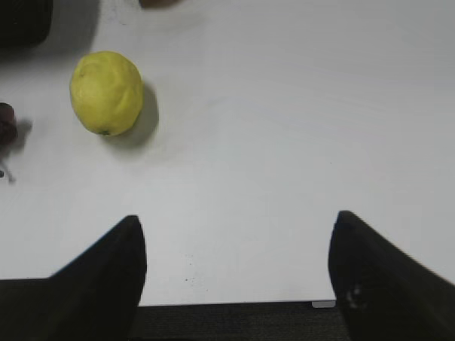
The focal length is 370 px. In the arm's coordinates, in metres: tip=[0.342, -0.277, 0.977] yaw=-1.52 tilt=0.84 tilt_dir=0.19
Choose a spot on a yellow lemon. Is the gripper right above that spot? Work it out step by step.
Yellow lemon: at (107, 91)
Spot straight below the gripper: (271, 293)
Offset right in the image: about -0.134 m
Offset up in the image: about 0.167 m
Image right, in the arm's axes = (cos(yaw), sin(yaw)) = (cos(-1.52), sin(-1.52)) = (0.051, -0.999)
Image up, in the arm's axes = (-sin(yaw), cos(yaw)) = (0.999, 0.051)
Move = offset right * image right + offset up * image up = -0.134 * (0.051, -0.999) + 0.167 * (0.999, 0.051) = (0.160, 0.142) m
Target = tip + move = (0.342, -0.277) + (0.160, 0.142) = (0.502, -0.135) m
Length of the move = sqrt(0.160^2 + 0.142^2) = 0.214 m
Lined up (within 0.02 m)? 0.214 >= 0.02, so no
